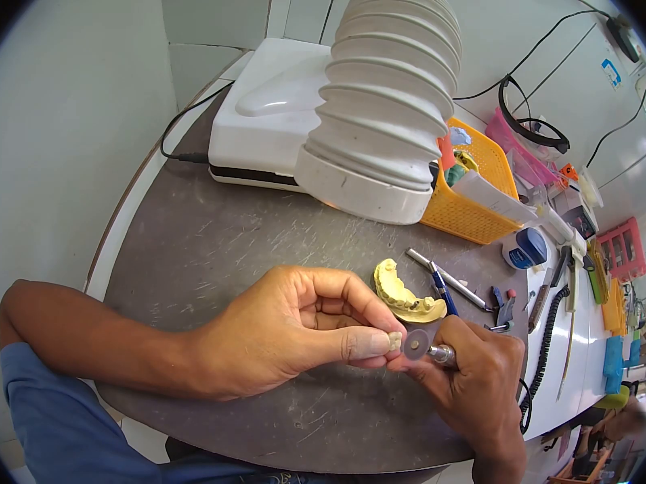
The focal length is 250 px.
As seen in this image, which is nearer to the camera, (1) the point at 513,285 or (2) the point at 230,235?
(2) the point at 230,235

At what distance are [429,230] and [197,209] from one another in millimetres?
232

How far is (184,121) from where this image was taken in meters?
0.230

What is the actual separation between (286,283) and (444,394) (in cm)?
13.4

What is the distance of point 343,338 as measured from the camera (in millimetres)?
128

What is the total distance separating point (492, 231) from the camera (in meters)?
0.230

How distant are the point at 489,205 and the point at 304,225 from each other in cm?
17.4

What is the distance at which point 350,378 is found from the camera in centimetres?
18.1

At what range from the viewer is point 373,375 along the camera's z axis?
0.608 feet

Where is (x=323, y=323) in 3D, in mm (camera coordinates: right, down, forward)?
(0, 57, 168)

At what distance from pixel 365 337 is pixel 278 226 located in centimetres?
12.2

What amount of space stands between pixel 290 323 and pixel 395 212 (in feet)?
0.536

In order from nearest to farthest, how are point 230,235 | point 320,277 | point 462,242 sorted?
1. point 320,277
2. point 230,235
3. point 462,242

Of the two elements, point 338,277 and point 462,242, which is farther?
point 462,242

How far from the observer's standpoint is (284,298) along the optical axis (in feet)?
0.460

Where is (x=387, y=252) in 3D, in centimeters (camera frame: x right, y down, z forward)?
(6.0, 0.9, 22.9)

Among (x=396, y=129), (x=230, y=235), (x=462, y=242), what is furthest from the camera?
(x=462, y=242)

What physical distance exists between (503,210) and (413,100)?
19.1 centimetres

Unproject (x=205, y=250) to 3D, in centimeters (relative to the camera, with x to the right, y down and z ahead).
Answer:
(-9.8, 0.6, 19.0)

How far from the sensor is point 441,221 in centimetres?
23.6

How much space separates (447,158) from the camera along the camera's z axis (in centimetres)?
19.5

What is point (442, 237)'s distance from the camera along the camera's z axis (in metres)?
0.252
